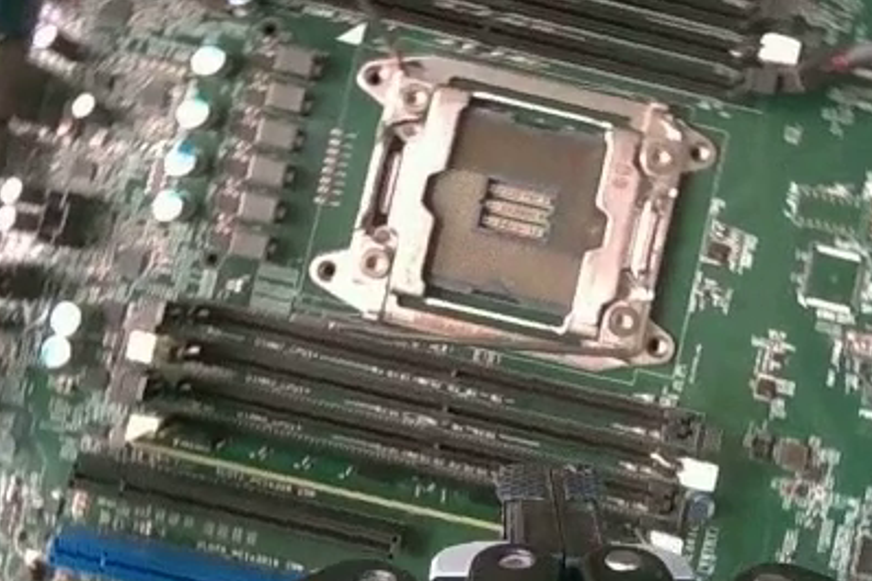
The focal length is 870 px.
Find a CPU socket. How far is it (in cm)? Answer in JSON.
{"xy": [513, 218], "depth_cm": 24.3}
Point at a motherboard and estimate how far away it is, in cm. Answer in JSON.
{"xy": [417, 180], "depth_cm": 23.7}
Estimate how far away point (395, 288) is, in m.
0.237
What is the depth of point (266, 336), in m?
0.236
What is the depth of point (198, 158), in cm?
23.6
